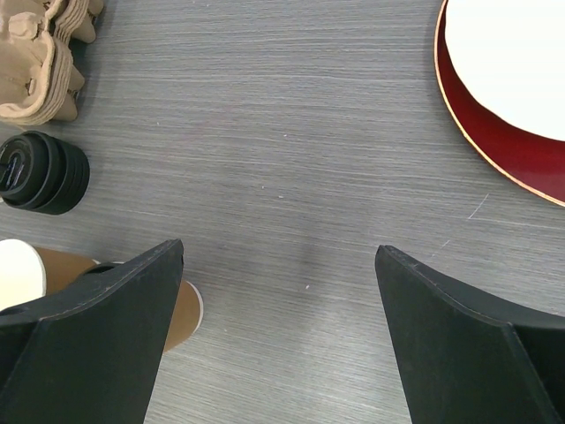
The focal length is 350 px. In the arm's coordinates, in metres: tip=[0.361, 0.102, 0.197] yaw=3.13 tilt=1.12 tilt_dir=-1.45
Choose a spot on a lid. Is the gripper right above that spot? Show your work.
Lid: pixel (22, 269)
Spot straight below the gripper: (330, 274)
Offset right in the image ~ -0.253 m
Offset up in the image ~ -0.001 m
Image right, in the arm's axes = (cos(yaw), sin(yaw)) = (cos(3.13), sin(3.13)) = (-1.000, 0.012)
Image up, in the arm's axes = (-sin(yaw), cos(yaw)) = (-0.012, -1.000)
Move = offset right * image right + offset up * image up = -0.253 * (-1.000, 0.012) + (-0.001) * (-0.012, -1.000) = (0.253, -0.002) m
Goal = tip + move = (0.361, 0.102) + (0.253, -0.002) = (0.614, 0.100) m
Length of the move = sqrt(0.253**2 + (-0.002)**2) = 0.253 m
Lined up (within 0.02 m)? 0.253 >= 0.02, so no
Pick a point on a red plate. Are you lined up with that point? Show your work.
Red plate: pixel (528, 158)
Spot straight below the gripper: (330, 274)
Offset right in the image ~ 0.165 m
Offset up in the image ~ 0.092 m
Image right, in the arm's axes = (cos(yaw), sin(yaw)) = (cos(3.13), sin(3.13)) = (-1.000, 0.012)
Image up, in the arm's axes = (-sin(yaw), cos(yaw)) = (-0.012, -1.000)
Move = offset right * image right + offset up * image up = 0.165 * (-1.000, 0.012) + 0.092 * (-0.012, -1.000) = (-0.166, -0.090) m
Goal = tip + move = (0.361, 0.102) + (-0.166, -0.090) = (0.195, 0.012) m
Length of the move = sqrt((-0.166)**2 + (-0.090)**2) = 0.189 m
Lined up (within 0.02 m)? 0.189 >= 0.02, so no
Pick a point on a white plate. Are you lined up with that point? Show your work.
White plate: pixel (505, 43)
Spot straight below the gripper: (330, 274)
Offset right in the image ~ 0.157 m
Offset up in the image ~ 0.191 m
Image right, in the arm's axes = (cos(yaw), sin(yaw)) = (cos(3.13), sin(3.13)) = (-1.000, 0.012)
Image up, in the arm's axes = (-sin(yaw), cos(yaw)) = (-0.012, -1.000)
Move = offset right * image right + offset up * image up = 0.157 * (-1.000, 0.012) + 0.191 * (-0.012, -1.000) = (-0.159, -0.189) m
Goal = tip + move = (0.361, 0.102) + (-0.159, -0.189) = (0.202, -0.087) m
Length of the move = sqrt((-0.159)**2 + (-0.189)**2) = 0.247 m
Lined up (within 0.02 m)? 0.247 >= 0.02, so no
